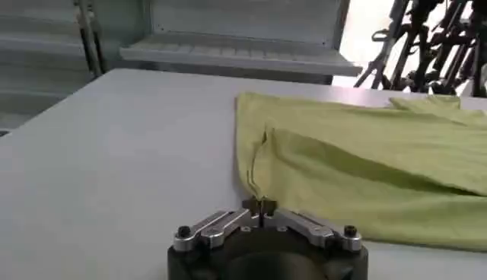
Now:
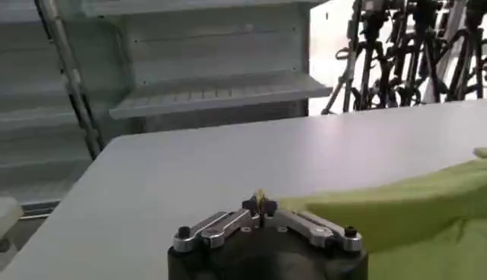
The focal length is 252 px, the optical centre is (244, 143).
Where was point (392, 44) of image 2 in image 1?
[441, 30]
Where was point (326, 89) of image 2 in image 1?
[354, 68]
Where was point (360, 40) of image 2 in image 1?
[404, 22]
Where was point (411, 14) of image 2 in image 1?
[470, 1]
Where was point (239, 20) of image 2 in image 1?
out of view
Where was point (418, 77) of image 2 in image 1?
[458, 77]
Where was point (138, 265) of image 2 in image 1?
[99, 198]
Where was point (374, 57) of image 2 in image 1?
[415, 43]
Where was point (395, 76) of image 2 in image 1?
[433, 70]
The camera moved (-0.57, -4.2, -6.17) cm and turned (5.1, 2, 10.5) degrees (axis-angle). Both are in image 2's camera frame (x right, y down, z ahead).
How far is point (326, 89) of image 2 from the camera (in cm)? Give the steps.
Match in image 1: (354, 68)
Lens distortion: small
Corrected for the turn = (354, 68) rotated by (-5.1, -2, -10.5) degrees = (328, 75)
Parallax in y = 75 - 89 = -14 px
Pixels from centre = 75 - 143 = -68 px
Depth = (focal length * move down - pixels from centre * move ahead) / parallax = (252 * (-4.2) - (-68) * (-6.17)) / (-14) = (-1058.4 - 419.56) / (-14) = -1477.96 / (-14) = 105.6 cm
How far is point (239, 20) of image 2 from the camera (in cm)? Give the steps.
Match in image 1: out of view, so can't triangulate
Estimated depth ≈ 121.4 cm
